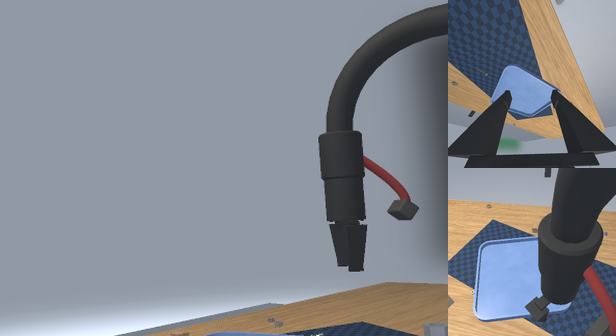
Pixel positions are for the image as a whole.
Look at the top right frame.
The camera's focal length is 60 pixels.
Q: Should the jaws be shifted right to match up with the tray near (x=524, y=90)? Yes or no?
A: no
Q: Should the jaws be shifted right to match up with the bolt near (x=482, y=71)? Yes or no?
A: no
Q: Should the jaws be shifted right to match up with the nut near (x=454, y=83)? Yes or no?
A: no
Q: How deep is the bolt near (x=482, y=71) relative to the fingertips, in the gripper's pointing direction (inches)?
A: roughly 5.3 inches
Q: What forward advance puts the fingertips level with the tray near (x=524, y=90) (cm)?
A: roughly 13.5 centimeters
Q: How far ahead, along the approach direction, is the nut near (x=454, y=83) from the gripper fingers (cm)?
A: roughly 13.8 centimeters
